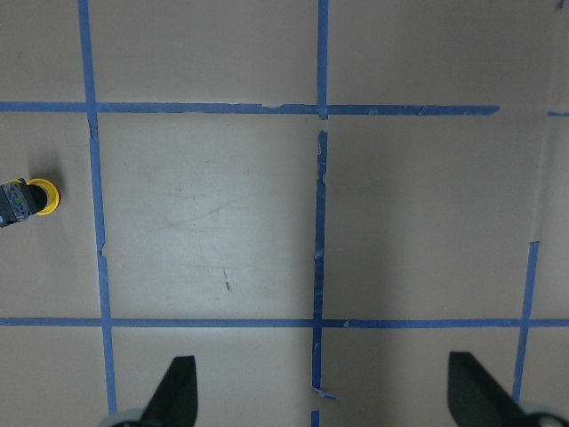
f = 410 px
- Does the yellow cap lie on the left-hand or right-hand side of the gripper?
- That's left.
- What is the depth gap between the gripper fingertips and the yellow cap, along the approach direction only, in millimetres?
- Approximately 274mm.
- which way in the cam pic up or down so the jaws face the yellow cap
- Up.
